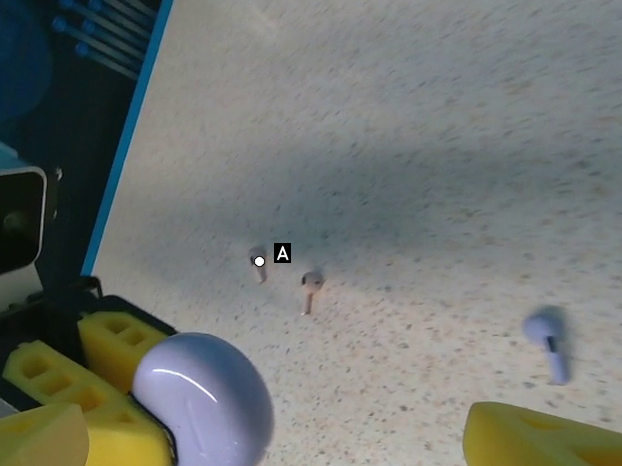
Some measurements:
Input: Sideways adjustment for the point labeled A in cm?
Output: Left: 0.9 centimeters.
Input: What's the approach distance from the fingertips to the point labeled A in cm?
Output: 27.1 centimeters.
